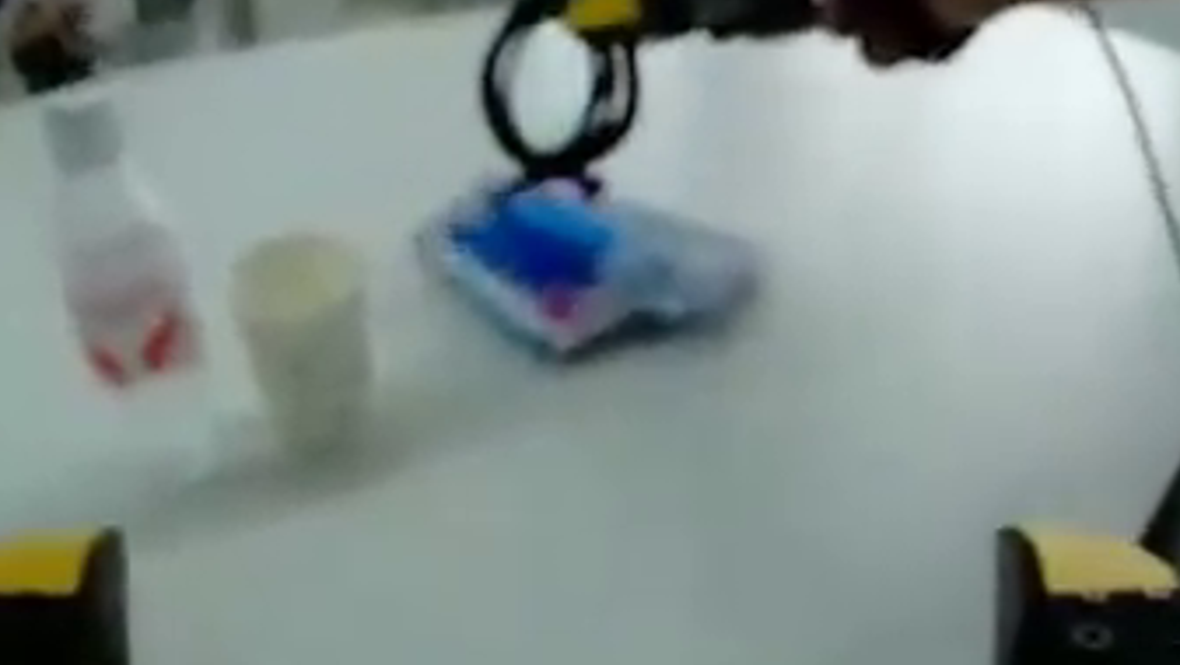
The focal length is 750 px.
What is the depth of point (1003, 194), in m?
0.574
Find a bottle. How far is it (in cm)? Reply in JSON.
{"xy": [127, 292], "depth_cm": 25.5}
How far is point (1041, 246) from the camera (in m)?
0.490
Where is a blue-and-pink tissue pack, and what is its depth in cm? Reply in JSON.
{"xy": [565, 267], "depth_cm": 43.2}
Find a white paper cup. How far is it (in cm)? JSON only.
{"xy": [299, 285], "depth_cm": 30.8}
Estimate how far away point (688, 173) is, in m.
0.611
